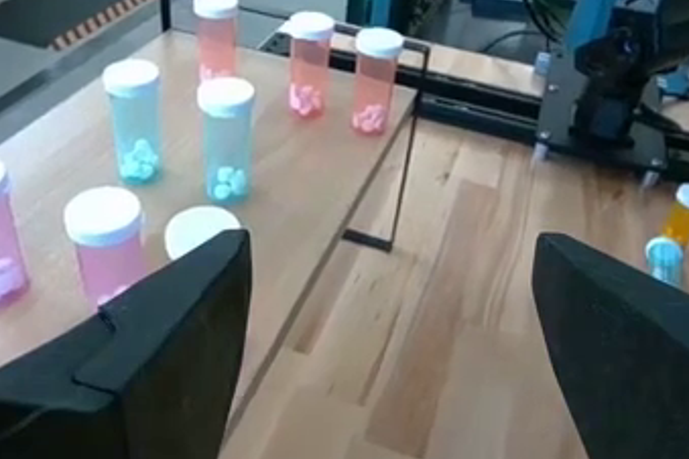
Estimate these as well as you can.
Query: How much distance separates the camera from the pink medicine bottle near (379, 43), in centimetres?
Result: 37.7 cm
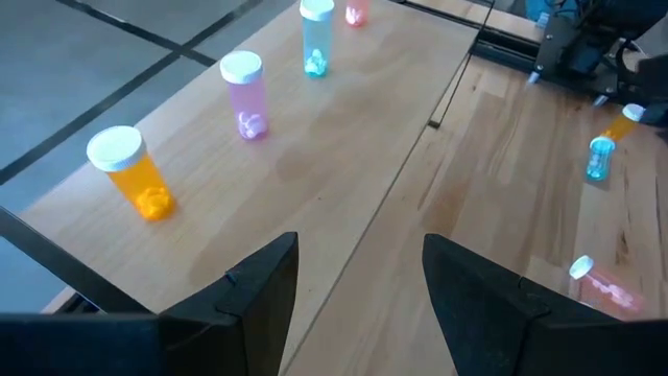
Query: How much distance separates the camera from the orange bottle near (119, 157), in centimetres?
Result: 16.8 cm
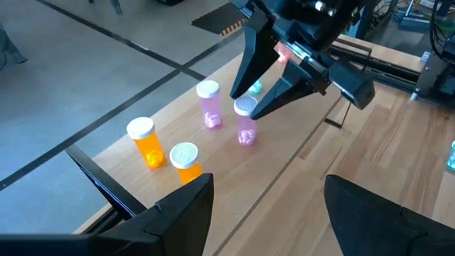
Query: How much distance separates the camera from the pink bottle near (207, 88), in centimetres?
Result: 30.0 cm
